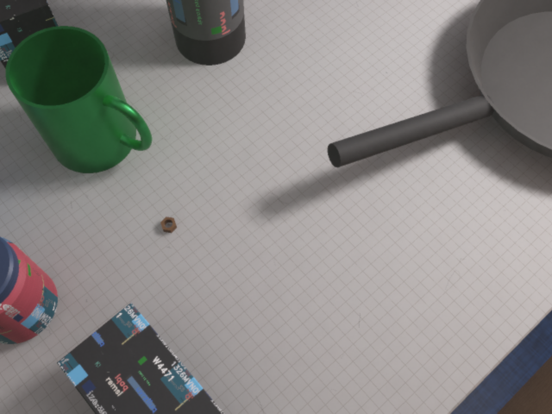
Input: Is it point [17, 272] or the mug located at [66, 78] that's farther from the camera?
Output: the mug located at [66, 78]
Input: What's nearer the camera in this picture, point [38, 53] or point [518, 56]?
Output: point [38, 53]
Input: Can you tell if point [495, 1] is more than 290 millimetres away from the camera? (yes/no)
Output: yes
Input: What's the camera depth reading for point [264, 139]? No need to be exact.
Output: 614 millimetres
Input: What depth does the camera see point [6, 48] at? No need to be exact.
Output: 595 millimetres
